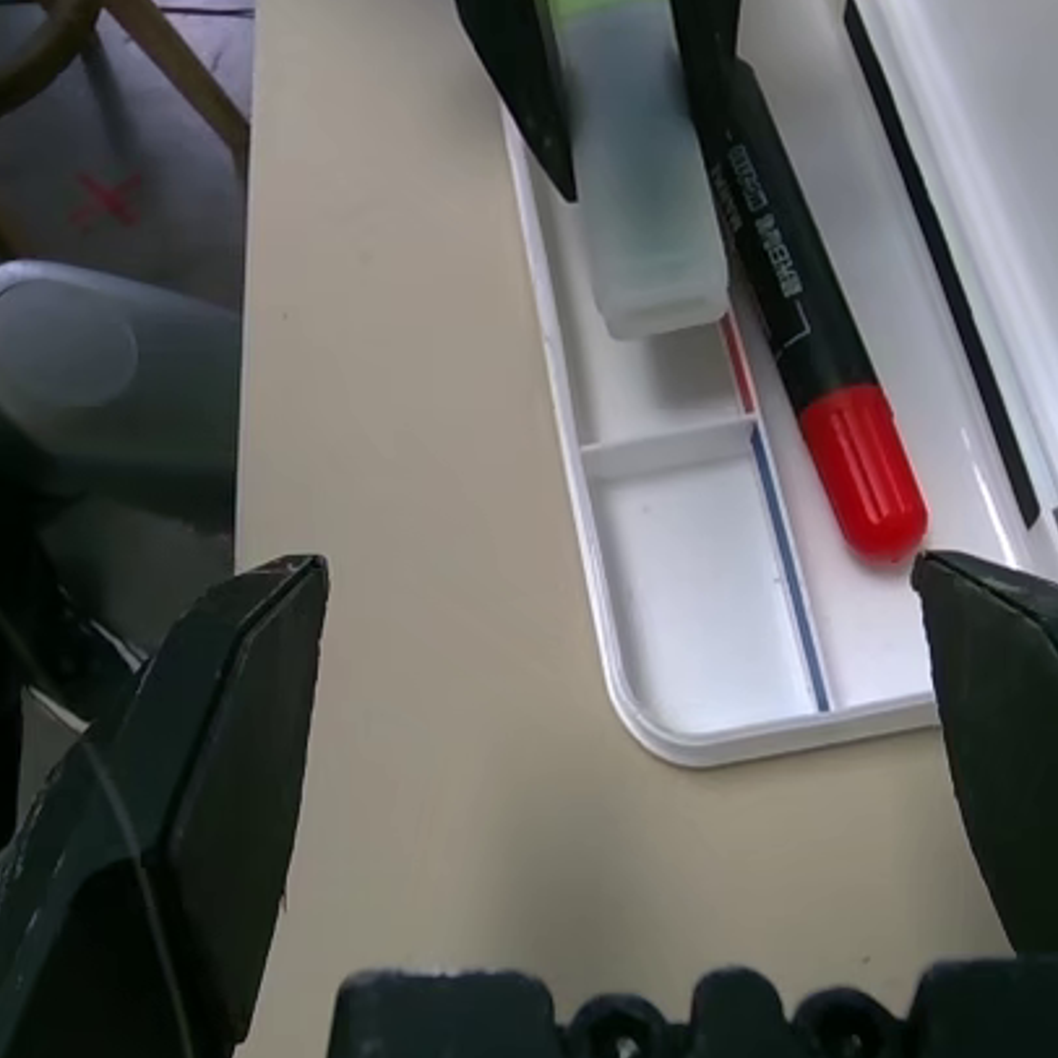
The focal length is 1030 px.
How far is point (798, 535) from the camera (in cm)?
20.4
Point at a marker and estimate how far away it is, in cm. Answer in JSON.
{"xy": [837, 402], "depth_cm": 20.1}
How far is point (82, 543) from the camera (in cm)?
106.7
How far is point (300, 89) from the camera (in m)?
0.267
